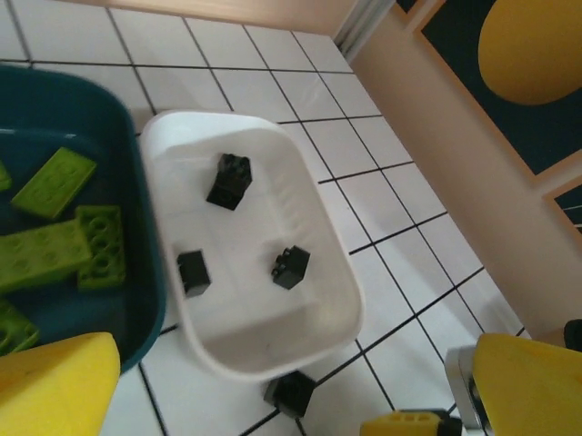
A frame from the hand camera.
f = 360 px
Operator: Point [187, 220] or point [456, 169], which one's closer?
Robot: point [187, 220]
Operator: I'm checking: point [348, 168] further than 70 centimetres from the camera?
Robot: no
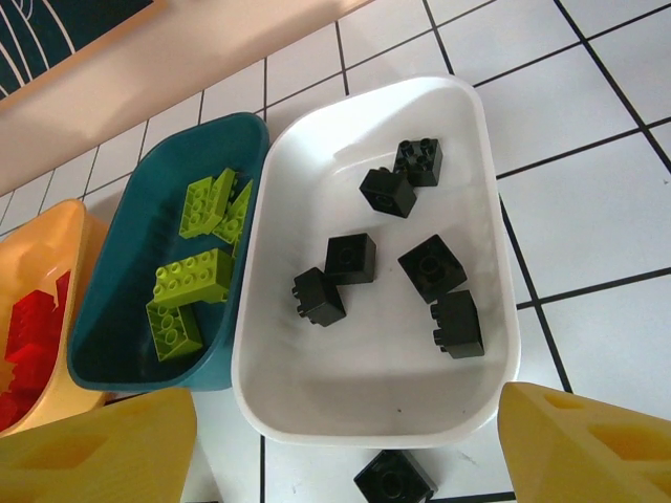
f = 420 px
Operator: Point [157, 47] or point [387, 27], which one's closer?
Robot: point [387, 27]
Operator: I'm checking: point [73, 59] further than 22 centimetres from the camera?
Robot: yes
